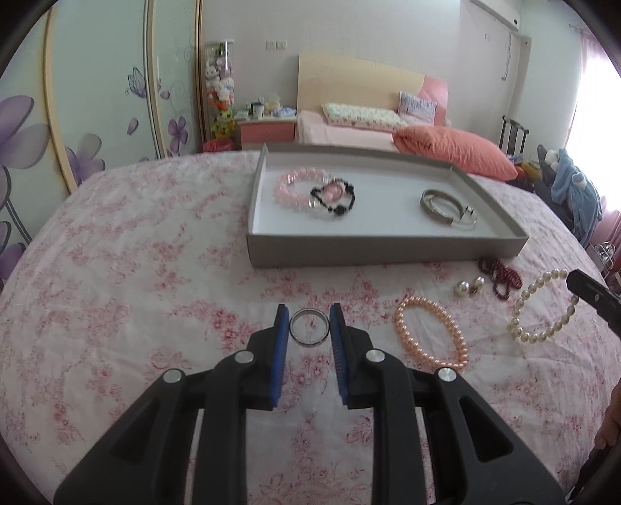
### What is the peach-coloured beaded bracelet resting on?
The floral cloth

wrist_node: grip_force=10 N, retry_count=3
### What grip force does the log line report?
10 N

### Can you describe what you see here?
Your black gripper is around a silver ring in front of a floral-covered surface with beaded bracelets, earrings and a grey-sided box holding more jewellery, with a pink bed in the background.

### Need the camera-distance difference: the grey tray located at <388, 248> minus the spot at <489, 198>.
-86 mm

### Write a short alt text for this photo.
A gripper holds a ring above a floral cloth with bracelets and a shallow grey box in a bedroom.

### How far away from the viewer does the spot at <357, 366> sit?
73 mm

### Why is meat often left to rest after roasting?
To help it keep its juices

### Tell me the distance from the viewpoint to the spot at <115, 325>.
136 mm

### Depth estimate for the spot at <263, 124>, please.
1654 mm

